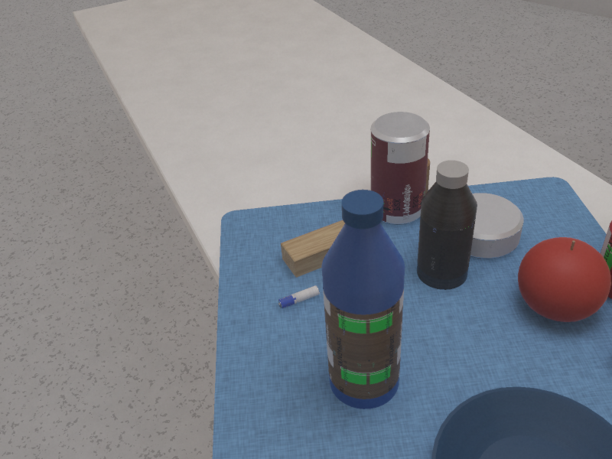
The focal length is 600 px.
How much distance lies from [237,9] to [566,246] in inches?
40.47

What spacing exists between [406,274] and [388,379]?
0.171m

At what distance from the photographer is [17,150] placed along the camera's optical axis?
2.392 m

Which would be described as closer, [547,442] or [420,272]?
[547,442]

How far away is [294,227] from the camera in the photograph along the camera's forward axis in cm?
74.2

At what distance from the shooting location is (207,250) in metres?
0.723

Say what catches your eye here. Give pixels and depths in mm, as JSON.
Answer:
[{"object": "can", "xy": [399, 164], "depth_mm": 673}, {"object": "bottle", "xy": [363, 305], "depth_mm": 453}, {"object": "battery", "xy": [298, 297], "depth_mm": 637}]

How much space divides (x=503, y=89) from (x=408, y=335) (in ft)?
7.090

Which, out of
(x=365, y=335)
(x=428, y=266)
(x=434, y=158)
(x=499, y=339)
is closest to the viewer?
(x=365, y=335)

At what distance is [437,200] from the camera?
1.924ft

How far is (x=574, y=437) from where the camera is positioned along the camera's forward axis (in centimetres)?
49.2

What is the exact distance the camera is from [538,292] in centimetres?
56.7

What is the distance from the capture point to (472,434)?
499 mm

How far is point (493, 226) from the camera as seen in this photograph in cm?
66.5

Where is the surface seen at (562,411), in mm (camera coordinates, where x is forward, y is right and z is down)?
(503, 214, 151)

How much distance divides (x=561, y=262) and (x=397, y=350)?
0.182m

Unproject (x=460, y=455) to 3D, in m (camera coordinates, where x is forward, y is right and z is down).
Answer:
(0.485, 0.124, 0.182)

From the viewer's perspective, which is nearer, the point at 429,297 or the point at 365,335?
the point at 365,335
